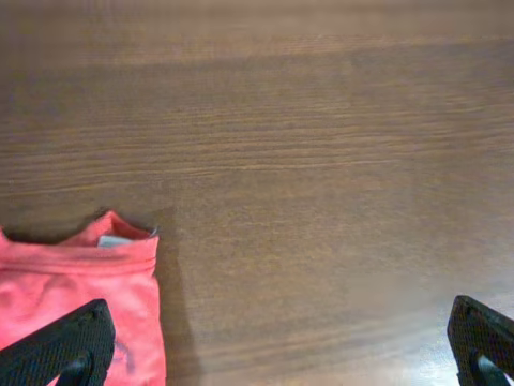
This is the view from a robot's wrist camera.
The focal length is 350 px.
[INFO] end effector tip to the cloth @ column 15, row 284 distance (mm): 247
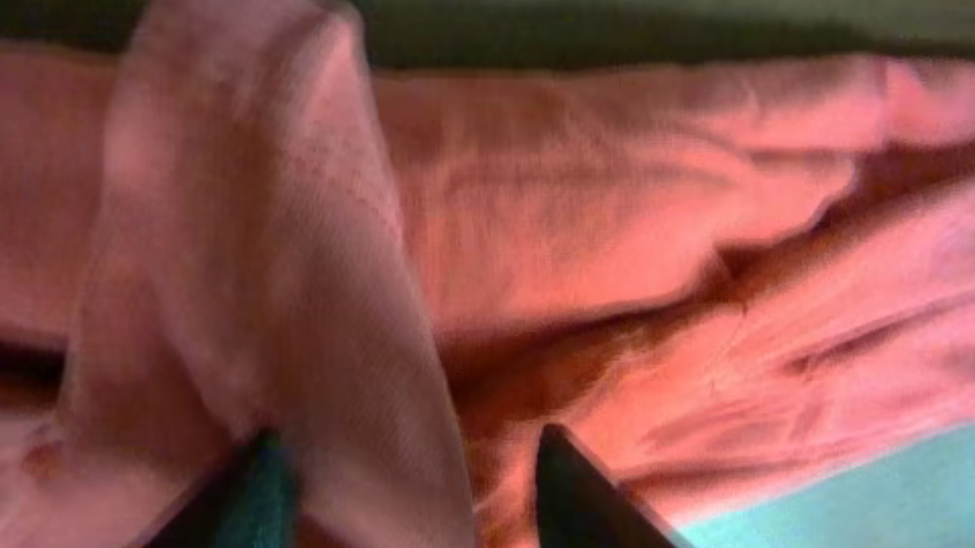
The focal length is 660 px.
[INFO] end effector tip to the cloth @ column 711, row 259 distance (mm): 121
